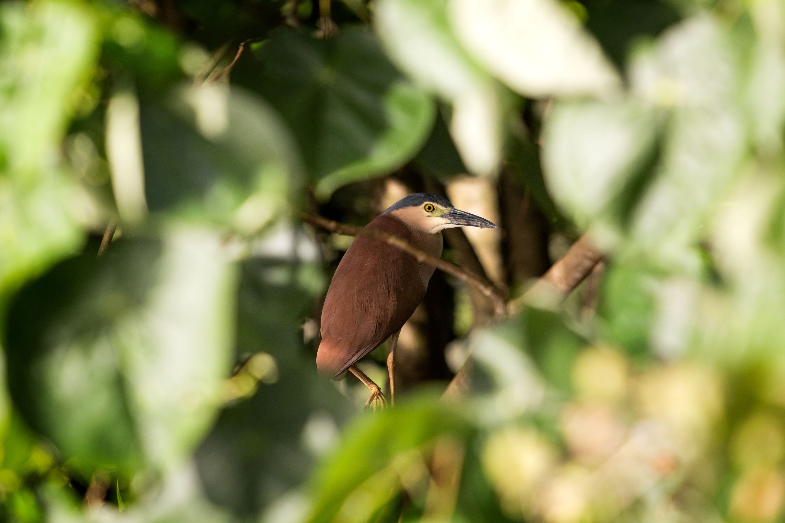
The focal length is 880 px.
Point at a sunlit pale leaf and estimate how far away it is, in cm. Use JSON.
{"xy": [125, 349], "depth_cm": 45.1}
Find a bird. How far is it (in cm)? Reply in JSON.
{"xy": [382, 287], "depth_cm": 120.2}
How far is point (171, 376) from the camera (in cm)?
44.6
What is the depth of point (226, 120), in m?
0.46
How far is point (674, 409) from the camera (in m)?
0.44
